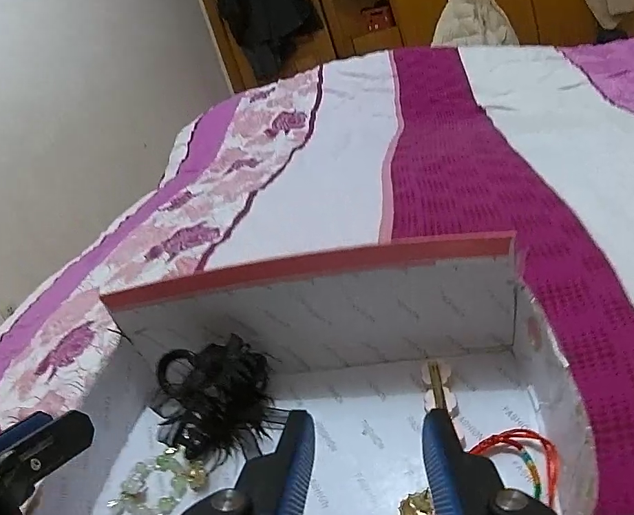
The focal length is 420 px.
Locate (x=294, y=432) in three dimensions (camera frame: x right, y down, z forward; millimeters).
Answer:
(-6, 44, 102)

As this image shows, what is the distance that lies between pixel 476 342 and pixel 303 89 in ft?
3.347

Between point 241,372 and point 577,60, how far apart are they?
1070 mm

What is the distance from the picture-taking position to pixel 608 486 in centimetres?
13.5

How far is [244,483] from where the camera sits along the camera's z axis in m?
0.082

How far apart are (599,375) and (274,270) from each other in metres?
0.192

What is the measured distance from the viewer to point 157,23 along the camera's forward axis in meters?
2.346

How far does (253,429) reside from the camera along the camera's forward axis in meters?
0.237

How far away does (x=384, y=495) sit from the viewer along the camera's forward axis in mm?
176

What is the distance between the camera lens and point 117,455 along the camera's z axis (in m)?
0.249

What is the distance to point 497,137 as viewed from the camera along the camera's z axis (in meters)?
0.599

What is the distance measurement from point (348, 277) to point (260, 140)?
83.6 cm

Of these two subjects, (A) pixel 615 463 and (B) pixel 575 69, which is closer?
(A) pixel 615 463

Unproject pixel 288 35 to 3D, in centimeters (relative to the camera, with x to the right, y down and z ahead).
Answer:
(-23.7, -159.6, 273.0)

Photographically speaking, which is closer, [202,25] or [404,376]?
[404,376]

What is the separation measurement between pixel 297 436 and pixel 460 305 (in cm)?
14.8

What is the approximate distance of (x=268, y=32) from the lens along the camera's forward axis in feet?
8.758

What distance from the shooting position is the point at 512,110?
74.8cm

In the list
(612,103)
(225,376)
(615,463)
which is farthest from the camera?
(612,103)

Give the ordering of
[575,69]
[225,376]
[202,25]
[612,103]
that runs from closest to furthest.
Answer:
[225,376] → [612,103] → [575,69] → [202,25]

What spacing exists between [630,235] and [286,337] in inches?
11.26

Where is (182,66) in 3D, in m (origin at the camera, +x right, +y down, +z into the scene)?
(-0.932, -1.317, 2.581)
